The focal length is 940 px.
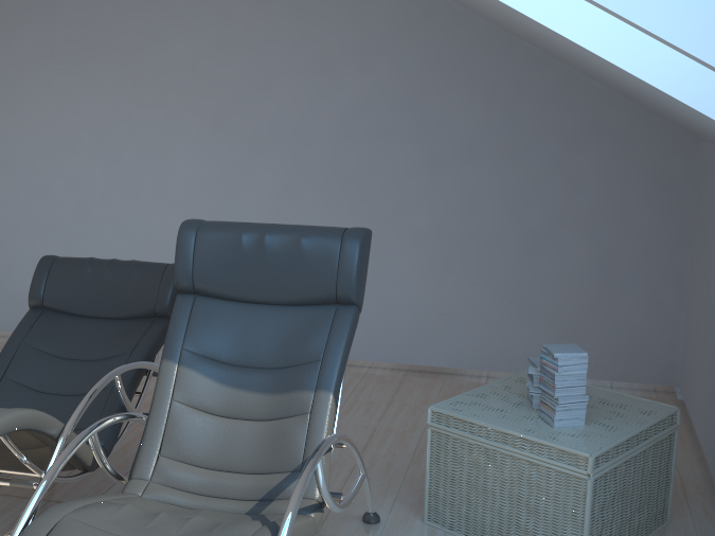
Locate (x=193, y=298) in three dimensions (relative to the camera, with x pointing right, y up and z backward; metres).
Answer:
(-0.63, -0.12, -3.58)

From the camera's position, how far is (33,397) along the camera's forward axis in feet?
13.0

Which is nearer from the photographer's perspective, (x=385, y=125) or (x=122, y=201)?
(x=385, y=125)

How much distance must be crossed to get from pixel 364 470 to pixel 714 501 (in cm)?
166

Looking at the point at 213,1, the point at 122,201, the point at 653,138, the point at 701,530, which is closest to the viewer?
the point at 701,530

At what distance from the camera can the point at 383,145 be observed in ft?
18.9

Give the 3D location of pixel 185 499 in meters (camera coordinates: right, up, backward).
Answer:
(-0.58, -0.79, -3.17)

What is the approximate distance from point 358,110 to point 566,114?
124cm

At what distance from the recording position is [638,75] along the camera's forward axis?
2.65 m

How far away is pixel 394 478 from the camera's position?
433 centimetres

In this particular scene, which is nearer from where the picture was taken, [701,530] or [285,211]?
[701,530]

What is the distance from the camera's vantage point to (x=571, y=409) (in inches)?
141

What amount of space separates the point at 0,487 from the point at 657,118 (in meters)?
3.97

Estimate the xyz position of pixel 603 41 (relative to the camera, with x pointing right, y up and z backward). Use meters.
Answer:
(0.69, 0.63, -2.65)

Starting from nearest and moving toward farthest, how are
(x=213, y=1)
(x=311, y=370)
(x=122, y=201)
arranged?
(x=311, y=370) → (x=213, y=1) → (x=122, y=201)

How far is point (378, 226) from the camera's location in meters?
5.86

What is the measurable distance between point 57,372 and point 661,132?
3.54 m

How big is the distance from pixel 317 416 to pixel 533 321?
2803mm

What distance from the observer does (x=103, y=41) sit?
19.7 ft

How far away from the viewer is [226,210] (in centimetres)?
605

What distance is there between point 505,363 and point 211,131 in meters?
2.36

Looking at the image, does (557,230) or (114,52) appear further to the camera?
(114,52)

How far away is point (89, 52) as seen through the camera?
6.05 meters
